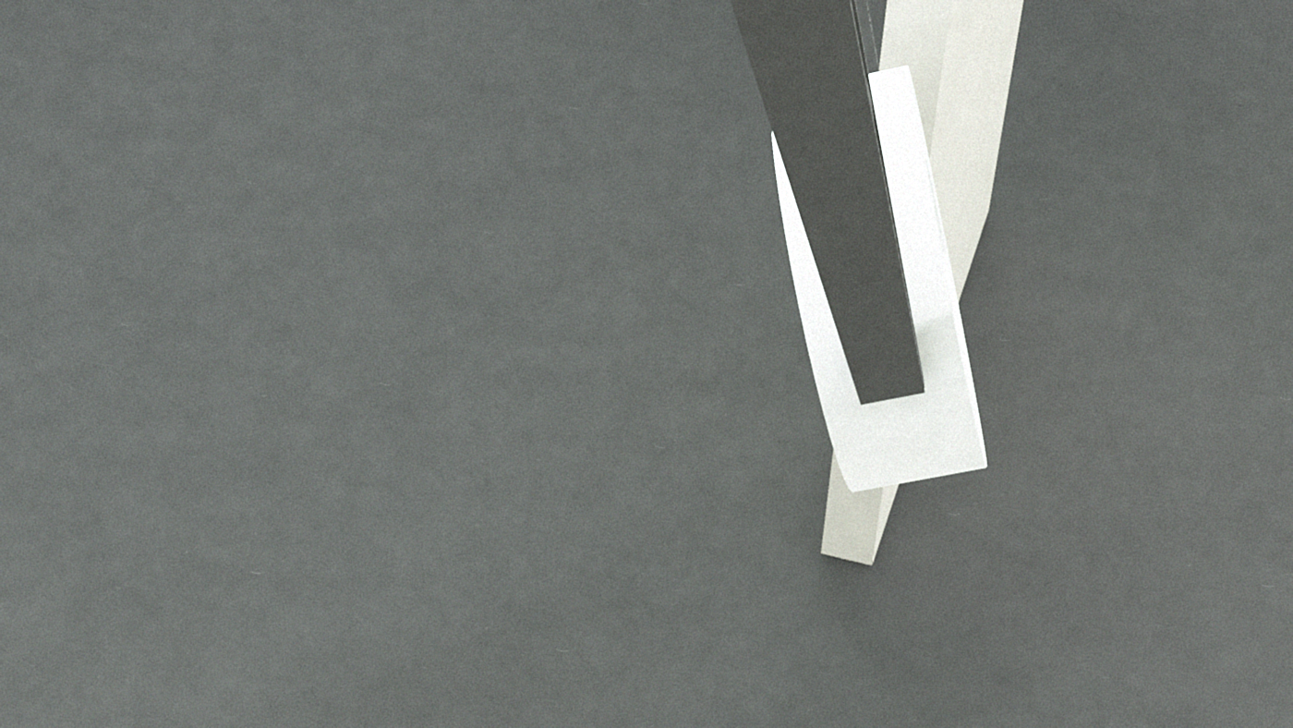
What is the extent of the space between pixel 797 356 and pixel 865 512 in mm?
305

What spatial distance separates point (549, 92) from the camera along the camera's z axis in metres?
2.368

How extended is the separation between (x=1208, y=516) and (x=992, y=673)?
0.980 feet

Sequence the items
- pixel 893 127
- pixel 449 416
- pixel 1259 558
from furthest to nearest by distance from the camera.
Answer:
pixel 449 416, pixel 1259 558, pixel 893 127

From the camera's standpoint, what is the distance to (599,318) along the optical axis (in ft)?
6.624

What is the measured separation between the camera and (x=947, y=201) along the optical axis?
1700mm

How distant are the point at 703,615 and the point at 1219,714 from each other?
0.426 meters

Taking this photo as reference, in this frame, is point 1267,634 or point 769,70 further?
point 1267,634

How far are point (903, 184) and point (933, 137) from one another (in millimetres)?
1245

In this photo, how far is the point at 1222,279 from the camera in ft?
6.928

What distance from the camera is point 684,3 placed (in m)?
2.558

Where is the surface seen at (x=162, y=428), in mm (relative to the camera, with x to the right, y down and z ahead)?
(-447, 59, 1860)

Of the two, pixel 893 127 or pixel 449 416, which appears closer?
pixel 893 127

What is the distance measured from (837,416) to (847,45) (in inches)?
2.45

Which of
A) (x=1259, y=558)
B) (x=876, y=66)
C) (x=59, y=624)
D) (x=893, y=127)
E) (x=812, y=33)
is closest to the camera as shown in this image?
(x=812, y=33)

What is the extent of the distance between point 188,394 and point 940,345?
1.709 metres

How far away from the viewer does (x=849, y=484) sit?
10.95 inches

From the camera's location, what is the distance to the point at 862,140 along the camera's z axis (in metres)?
0.228

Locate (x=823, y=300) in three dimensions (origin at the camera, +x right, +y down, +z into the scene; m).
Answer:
(0.023, -0.008, 0.259)

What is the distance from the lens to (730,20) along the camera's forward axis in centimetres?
252.5

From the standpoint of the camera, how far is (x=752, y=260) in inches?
83.06

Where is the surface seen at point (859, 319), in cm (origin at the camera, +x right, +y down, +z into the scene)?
(2.6, -0.5, 24.7)

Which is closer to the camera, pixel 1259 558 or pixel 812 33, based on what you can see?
pixel 812 33
